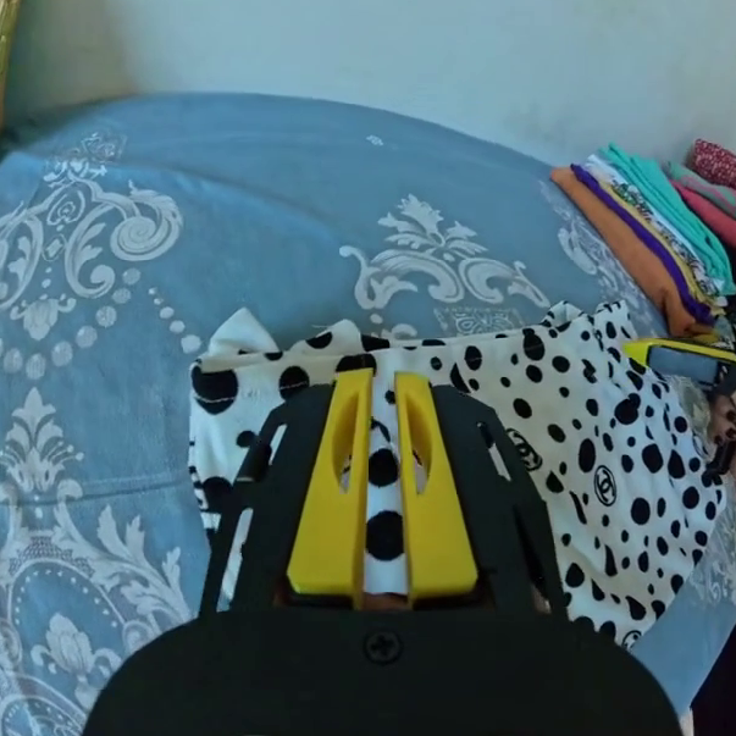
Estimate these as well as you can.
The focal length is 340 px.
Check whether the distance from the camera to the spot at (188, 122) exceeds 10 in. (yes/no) Yes
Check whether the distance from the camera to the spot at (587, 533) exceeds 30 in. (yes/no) No
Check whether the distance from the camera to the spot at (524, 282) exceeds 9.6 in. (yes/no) Yes
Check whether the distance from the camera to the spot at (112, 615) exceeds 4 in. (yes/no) Yes
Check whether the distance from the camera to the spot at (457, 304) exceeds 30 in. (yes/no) No
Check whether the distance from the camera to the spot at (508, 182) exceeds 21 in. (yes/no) Yes
